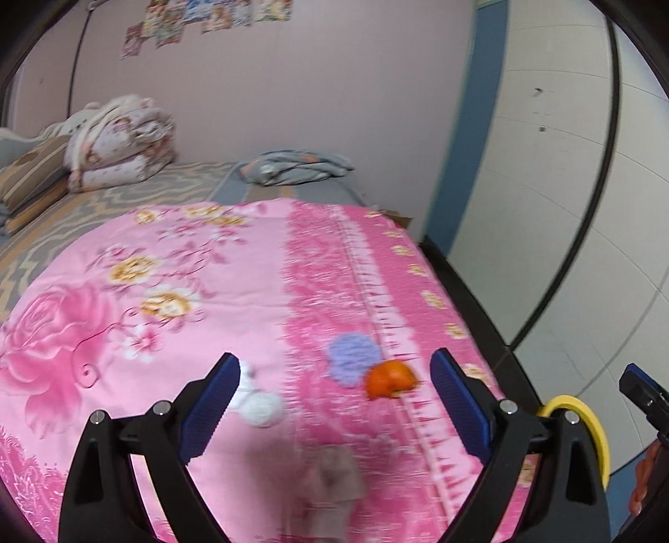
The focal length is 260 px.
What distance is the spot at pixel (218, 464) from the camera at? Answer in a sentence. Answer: The camera is separated from the spot at pixel (218, 464) by 6.9 in.
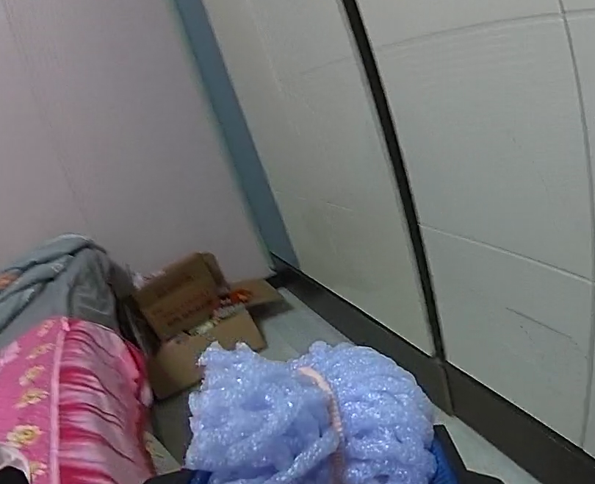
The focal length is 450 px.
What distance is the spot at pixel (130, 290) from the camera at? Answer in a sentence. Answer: The camera is separated from the spot at pixel (130, 290) by 63.1 in.
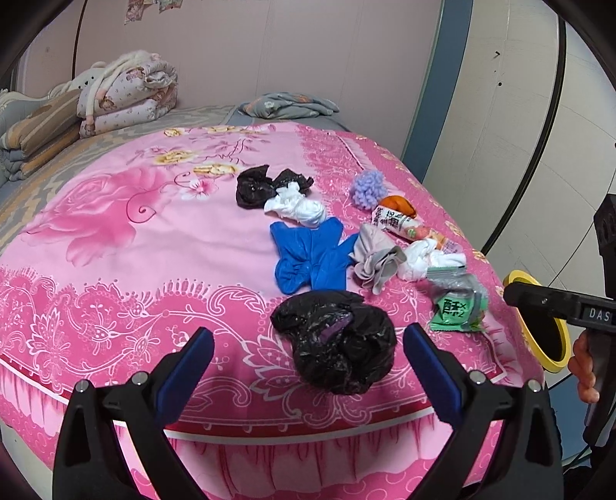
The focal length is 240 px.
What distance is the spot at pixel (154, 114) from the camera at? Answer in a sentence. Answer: The camera is separated from the spot at pixel (154, 114) by 37.7 in.
